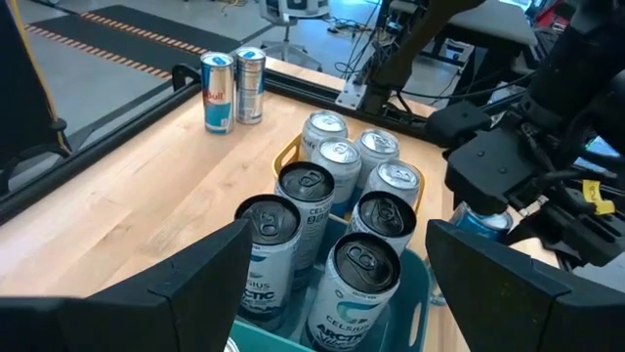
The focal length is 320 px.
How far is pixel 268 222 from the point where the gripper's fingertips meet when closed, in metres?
0.15

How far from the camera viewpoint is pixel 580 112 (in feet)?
0.69

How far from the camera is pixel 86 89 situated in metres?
2.13

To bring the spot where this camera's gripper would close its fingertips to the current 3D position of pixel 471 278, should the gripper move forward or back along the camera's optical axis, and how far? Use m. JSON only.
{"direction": "back", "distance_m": 0.029}

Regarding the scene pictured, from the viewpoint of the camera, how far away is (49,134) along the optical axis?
4.311 feet

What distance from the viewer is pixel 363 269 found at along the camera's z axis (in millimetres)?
239

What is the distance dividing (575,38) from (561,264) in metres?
0.42

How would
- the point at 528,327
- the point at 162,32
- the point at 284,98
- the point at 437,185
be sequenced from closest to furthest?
the point at 528,327 < the point at 437,185 < the point at 284,98 < the point at 162,32

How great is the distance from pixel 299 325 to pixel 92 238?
0.910 feet

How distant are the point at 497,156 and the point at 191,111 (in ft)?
1.84

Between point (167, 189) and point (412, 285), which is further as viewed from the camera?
point (167, 189)

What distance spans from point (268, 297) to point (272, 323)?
55mm

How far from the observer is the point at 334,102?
720 millimetres

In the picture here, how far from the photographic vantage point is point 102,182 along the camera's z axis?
1.506 feet

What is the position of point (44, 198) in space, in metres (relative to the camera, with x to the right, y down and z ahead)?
(-0.365, 0.026, 0.422)

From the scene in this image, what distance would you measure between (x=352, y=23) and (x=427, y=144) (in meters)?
3.45

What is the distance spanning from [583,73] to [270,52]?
304.0 centimetres

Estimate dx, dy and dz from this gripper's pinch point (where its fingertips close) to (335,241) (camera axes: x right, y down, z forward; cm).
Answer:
(1.5, 5.6, 27.6)

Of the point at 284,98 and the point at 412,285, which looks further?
the point at 284,98

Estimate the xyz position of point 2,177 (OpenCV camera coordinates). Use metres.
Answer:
(-1.198, -0.006, 1.201)

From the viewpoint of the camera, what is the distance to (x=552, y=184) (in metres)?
0.23

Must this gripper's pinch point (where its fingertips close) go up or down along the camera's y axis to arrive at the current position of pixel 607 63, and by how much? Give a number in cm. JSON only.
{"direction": "up", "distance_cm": 8.9}

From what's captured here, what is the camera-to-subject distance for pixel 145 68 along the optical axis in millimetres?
2454

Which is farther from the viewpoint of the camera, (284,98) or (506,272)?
(284,98)

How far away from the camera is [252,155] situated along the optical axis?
55.9cm

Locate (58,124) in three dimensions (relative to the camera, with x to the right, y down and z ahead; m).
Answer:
(-1.091, -0.231, 1.328)

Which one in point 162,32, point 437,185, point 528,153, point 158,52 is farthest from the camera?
point 162,32
